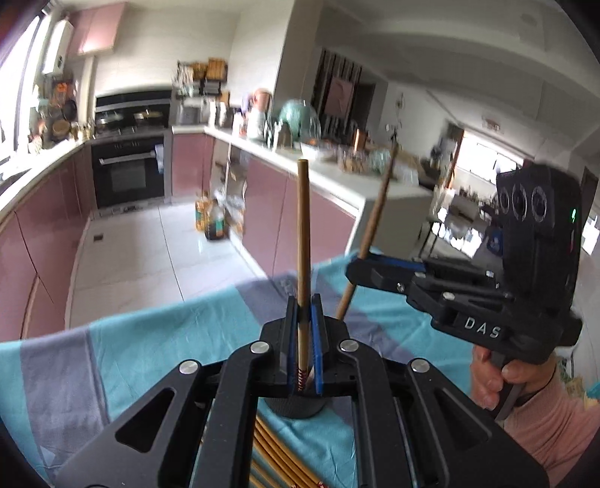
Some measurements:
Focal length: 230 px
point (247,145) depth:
122.2 cm
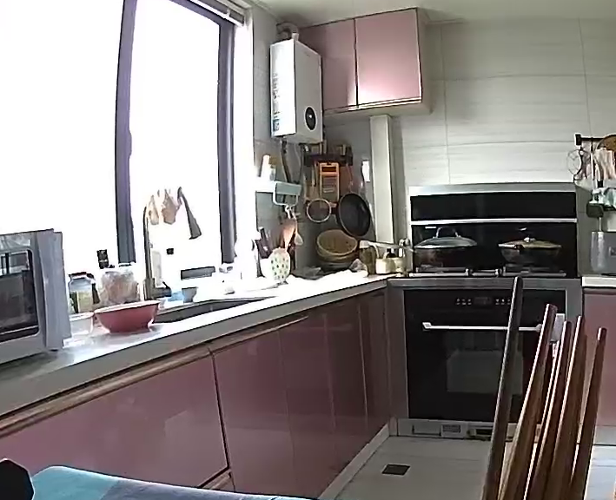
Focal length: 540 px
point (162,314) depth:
163.8 cm
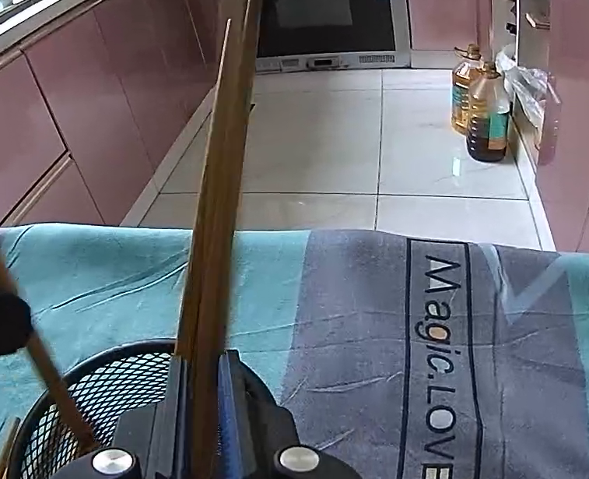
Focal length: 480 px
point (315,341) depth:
25.4 cm
